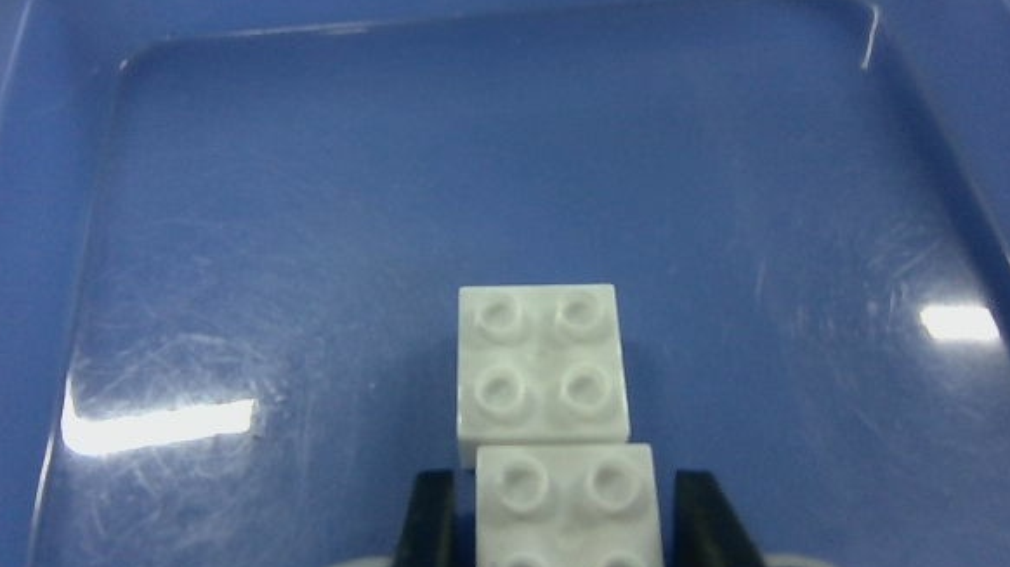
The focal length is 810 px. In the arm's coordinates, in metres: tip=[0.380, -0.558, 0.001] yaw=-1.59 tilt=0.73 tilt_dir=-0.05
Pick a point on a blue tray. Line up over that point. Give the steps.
Blue tray: pixel (745, 94)
Spot straight below the gripper: (562, 519)
Offset right in the image ≈ 0.055 m
Offset up in the image ≈ 0.111 m
Image right, in the arm's axes = (cos(yaw), sin(yaw)) = (cos(-1.59), sin(-1.59)) = (-0.019, -1.000)
Image up, in the arm's axes = (-sin(yaw), cos(yaw)) = (1.000, -0.019)
Move = offset right · image right + offset up · image up = 0.055 · (-0.019, -1.000) + 0.111 · (1.000, -0.019) = (0.110, -0.057) m
New position = tip + move = (0.380, -0.558) + (0.110, -0.057) = (0.490, -0.615) m
Distance to move = √(0.110² + (-0.057)²) = 0.124 m
Lined up before moving (within 0.02 m)? 0.124 ≥ 0.02, so no
